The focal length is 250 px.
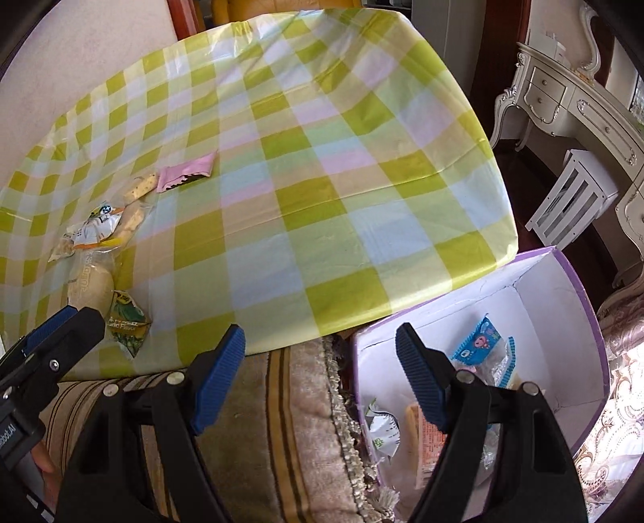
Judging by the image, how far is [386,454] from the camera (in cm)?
18.7

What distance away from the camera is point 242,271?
0.194 meters

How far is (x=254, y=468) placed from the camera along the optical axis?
0.093 meters

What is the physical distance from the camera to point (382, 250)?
19.4cm

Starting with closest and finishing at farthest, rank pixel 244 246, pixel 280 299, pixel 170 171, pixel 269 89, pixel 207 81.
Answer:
1. pixel 280 299
2. pixel 244 246
3. pixel 170 171
4. pixel 269 89
5. pixel 207 81

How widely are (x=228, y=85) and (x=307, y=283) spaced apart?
43.2 cm

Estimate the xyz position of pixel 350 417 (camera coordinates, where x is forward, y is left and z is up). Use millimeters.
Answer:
(147, -20, -105)

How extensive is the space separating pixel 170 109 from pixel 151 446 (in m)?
0.540

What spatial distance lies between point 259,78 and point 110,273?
1.307 feet

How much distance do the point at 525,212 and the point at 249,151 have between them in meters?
1.346

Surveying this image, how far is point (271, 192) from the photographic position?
0.770ft

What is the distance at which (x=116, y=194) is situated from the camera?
8.86 inches

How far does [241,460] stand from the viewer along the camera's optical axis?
0.315 ft

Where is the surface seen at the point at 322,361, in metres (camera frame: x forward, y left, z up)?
(0.180, -0.001, -0.073)

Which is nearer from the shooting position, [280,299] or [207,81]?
[280,299]

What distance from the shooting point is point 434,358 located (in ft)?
0.269

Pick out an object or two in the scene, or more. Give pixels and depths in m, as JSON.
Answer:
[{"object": "striped cushion", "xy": [282, 423], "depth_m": 0.123}]

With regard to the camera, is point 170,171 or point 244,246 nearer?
point 244,246
